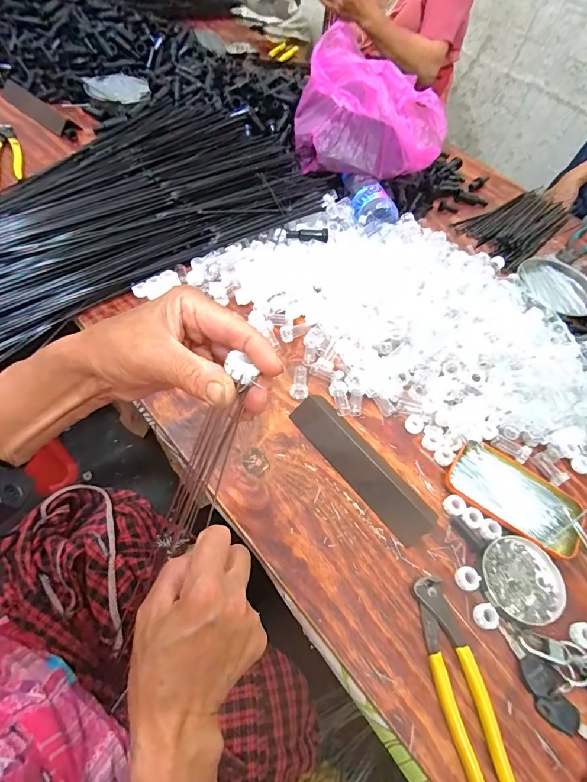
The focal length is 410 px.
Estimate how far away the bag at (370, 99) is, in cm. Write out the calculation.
Endpoints: (343, 21), (343, 174)
Physical size ≈ 26.9 cm
Apparent size = 174 - 21 = 153 px
Distance from the camera = focal length * physical size / apparent size = 410 * 26.9 / 153 = 72.1 cm
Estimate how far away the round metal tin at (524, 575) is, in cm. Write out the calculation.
Endpoints: (523, 538), (523, 625)
Physical size ≈ 8.8 cm
Apparent size = 625 - 538 = 87 px
Distance from the camera = focal length * physical size / apparent size = 410 * 8.8 / 87 = 41.5 cm
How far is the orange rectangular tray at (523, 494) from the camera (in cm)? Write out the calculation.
Endpoints: (452, 462), (578, 543)
Physical size ≈ 16.9 cm
Apparent size = sqrt((578 - 452)^2 + (543 - 462)^2) = 150 px
Distance from the camera = focal length * physical size / apparent size = 410 * 16.9 / 150 = 46.2 cm
